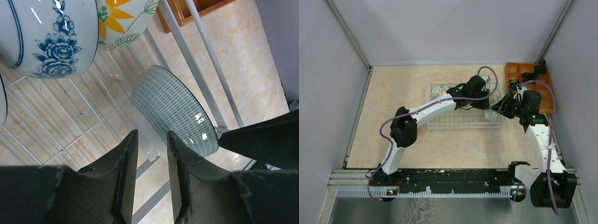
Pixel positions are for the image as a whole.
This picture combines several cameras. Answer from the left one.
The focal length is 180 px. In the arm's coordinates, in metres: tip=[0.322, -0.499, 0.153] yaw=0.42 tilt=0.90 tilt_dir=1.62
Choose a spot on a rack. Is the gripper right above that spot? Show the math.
Rack: pixel (211, 52)
Going straight down, the gripper lands at: (146, 133)
Offset right in the image: about 0.051 m
Offset up in the image: about 0.069 m
Image right, in the arm's axes = (cos(yaw), sin(yaw)) = (cos(0.42), sin(0.42)) = (0.913, 0.408)
Image up, in the arm's axes = (-sin(yaw), cos(yaw)) = (-0.408, 0.913)
Move = offset right * image right + offset up * image up = 0.051 * (0.913, 0.408) + 0.069 * (-0.408, 0.913) = (0.018, 0.084) m
New position = tip + move = (0.322, -0.499) + (0.018, 0.084) = (0.340, -0.415) m
Distance to move = sqrt(0.018^2 + 0.084^2) = 0.086 m
Lined up (within 0.02 m)? 0.086 >= 0.02, so no
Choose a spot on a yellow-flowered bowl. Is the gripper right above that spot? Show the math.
Yellow-flowered bowl: pixel (123, 21)
Going straight down, the gripper lands at: (146, 133)
Offset right in the image: about -0.019 m
Offset up in the image: about 0.094 m
Image right, in the arm's axes = (cos(yaw), sin(yaw)) = (cos(0.42), sin(0.42)) = (0.913, 0.408)
Image up, in the arm's axes = (-sin(yaw), cos(yaw)) = (-0.408, 0.913)
Move = offset right * image right + offset up * image up = -0.019 * (0.913, 0.408) + 0.094 * (-0.408, 0.913) = (-0.056, 0.078) m
New position = tip + move = (0.322, -0.499) + (-0.056, 0.078) = (0.266, -0.421) m
Distance to move = sqrt((-0.056)^2 + 0.078^2) = 0.096 m
Lined up (within 0.02 m)? 0.096 >= 0.02, so no
